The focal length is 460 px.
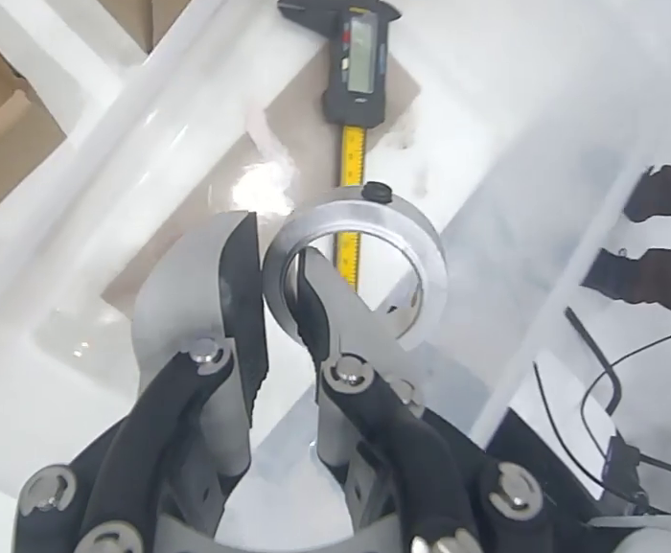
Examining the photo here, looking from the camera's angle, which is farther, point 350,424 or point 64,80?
point 64,80

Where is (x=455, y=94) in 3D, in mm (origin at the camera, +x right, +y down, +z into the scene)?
(76, -115, 294)

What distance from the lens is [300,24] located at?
0.811 ft

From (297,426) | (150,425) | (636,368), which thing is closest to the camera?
(150,425)

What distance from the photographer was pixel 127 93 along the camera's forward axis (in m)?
0.140

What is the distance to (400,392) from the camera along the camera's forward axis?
0.095 meters

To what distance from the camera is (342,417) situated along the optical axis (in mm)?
90

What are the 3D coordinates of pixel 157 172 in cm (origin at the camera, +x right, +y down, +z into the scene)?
(-9.3, -5.4, 23.1)

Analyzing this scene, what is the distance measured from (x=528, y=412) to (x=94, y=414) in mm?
748

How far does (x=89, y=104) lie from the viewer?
215 mm

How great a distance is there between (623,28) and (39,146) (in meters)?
0.269

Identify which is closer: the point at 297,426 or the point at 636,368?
the point at 297,426

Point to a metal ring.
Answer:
[357, 261]

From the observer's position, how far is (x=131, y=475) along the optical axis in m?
0.071

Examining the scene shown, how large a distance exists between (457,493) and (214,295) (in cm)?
6.4

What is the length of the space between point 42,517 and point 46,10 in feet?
0.786

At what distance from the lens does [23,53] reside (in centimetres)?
20.1

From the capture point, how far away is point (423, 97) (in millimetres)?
285

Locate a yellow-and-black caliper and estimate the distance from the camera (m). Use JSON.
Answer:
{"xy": [353, 70], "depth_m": 0.247}
